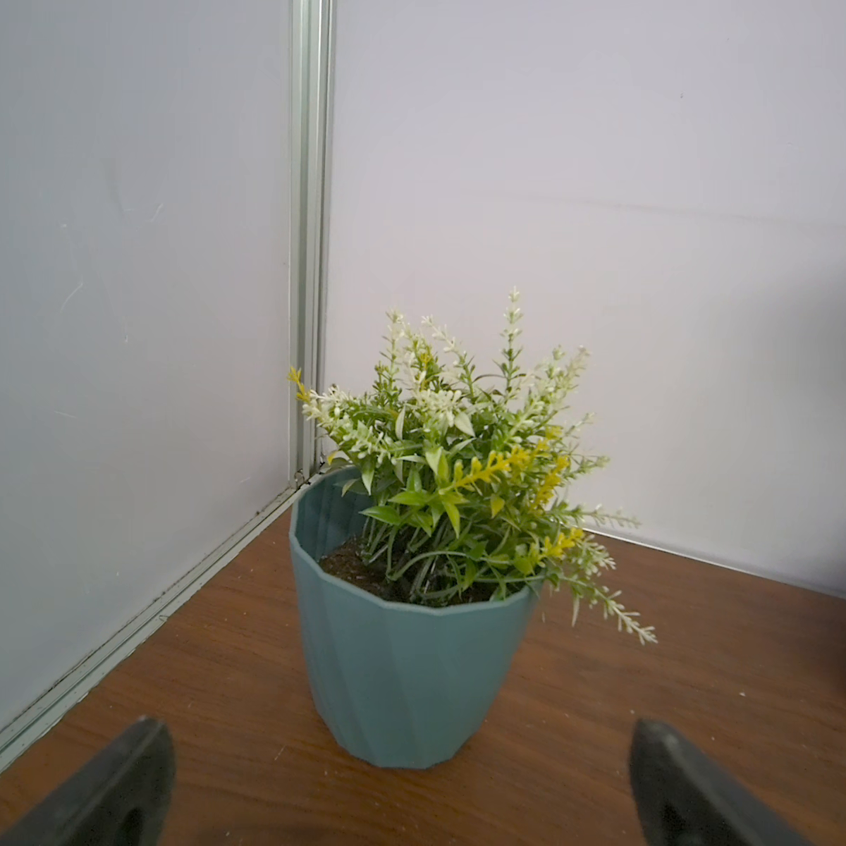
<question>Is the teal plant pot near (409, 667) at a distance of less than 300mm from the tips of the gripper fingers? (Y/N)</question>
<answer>Y.</answer>
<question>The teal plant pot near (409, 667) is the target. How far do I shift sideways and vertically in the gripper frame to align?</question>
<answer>7mm to the right, then 85mm down.</answer>
